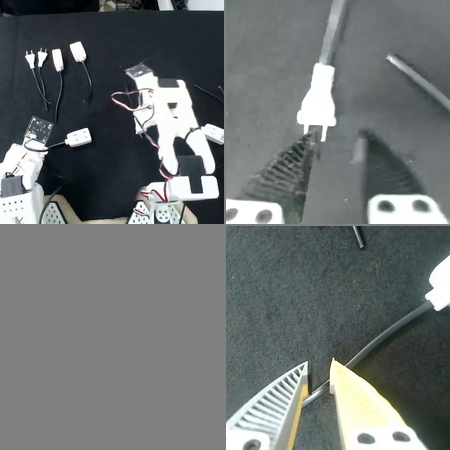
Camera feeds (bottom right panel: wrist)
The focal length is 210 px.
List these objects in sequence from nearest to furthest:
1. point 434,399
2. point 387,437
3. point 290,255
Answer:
point 387,437 < point 434,399 < point 290,255

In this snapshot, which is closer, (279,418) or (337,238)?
(279,418)

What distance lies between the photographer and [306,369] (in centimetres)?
11.8

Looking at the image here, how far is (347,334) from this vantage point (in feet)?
0.457

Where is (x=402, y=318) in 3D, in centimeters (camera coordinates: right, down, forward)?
(3.9, -1.2, 13.1)

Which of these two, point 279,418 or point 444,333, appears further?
point 444,333

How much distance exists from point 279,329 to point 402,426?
0.104 m

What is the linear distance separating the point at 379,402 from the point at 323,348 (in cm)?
6.1

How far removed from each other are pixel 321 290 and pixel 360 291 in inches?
1.02

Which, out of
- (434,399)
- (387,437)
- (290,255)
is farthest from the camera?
(290,255)

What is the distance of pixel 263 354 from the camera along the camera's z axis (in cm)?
15.2

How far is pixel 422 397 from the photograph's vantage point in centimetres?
12.8

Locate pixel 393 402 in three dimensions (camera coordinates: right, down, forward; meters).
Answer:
(0.033, 0.039, 0.131)

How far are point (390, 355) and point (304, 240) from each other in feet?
0.323

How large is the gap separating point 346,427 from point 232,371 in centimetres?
11.5

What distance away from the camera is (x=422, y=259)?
0.131 meters

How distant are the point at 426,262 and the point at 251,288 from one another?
121mm

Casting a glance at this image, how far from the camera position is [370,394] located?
9.5 centimetres

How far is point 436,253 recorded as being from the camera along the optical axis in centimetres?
13.0

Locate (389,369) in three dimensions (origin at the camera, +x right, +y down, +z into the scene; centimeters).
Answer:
(3.1, 1.9, 13.3)

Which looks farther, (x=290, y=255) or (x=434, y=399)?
(x=290, y=255)

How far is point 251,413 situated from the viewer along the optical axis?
0.084m

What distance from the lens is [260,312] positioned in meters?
0.154
